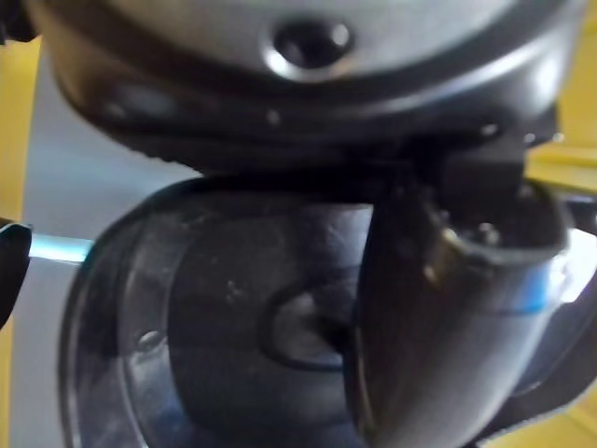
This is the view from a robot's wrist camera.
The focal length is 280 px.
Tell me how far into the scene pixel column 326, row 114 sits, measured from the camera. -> Measured from the camera, pixel column 326, row 114 is 2.0 in away.
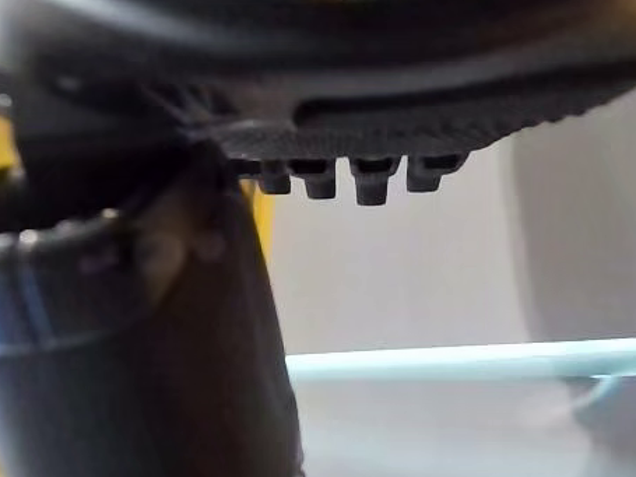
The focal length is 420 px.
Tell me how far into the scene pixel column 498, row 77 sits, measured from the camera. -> Measured from the camera, pixel column 498, row 77 is 1.8 in away.
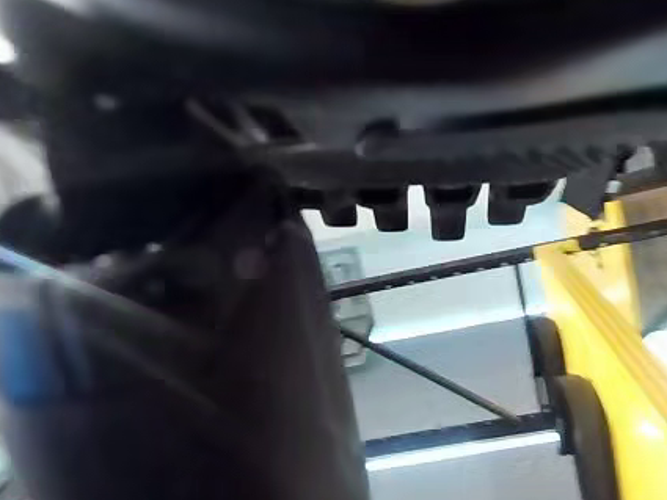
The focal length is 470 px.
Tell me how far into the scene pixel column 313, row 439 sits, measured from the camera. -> Measured from the camera, pixel column 313, row 439 is 2.5 in away.
